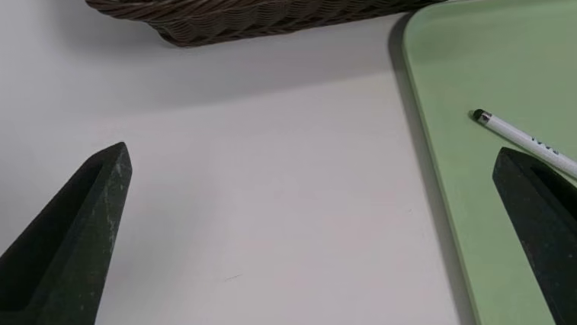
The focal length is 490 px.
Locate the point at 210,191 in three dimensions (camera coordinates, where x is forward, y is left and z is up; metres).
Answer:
(0.335, 0.053, -0.020)

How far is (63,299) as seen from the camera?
0.080m

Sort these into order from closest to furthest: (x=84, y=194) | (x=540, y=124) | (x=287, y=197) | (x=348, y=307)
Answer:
(x=84, y=194), (x=348, y=307), (x=287, y=197), (x=540, y=124)

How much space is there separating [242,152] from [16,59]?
188 millimetres

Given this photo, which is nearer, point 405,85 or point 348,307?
point 348,307

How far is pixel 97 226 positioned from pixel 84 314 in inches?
0.69

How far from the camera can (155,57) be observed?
0.369 meters

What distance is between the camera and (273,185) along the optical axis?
33.8cm

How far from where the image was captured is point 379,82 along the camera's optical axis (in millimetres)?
367

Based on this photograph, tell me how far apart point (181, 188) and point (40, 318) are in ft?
0.874

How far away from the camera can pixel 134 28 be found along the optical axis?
14.83 inches

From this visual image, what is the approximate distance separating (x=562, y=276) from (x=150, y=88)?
31.5 centimetres

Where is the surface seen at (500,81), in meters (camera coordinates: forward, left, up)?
(0.368, -0.156, 0.060)

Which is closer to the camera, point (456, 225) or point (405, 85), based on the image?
point (456, 225)

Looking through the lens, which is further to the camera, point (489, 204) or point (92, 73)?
point (92, 73)

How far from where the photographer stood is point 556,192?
10.4 centimetres

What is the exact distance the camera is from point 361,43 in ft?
1.238

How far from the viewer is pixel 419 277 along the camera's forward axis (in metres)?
0.320

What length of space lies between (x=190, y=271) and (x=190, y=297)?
0.056 feet

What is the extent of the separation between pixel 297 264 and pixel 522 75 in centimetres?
21.9

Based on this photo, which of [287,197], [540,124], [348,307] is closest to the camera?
[348,307]

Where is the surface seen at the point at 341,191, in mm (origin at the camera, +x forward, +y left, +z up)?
(337, -36, -20)

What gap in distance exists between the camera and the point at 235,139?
348 mm
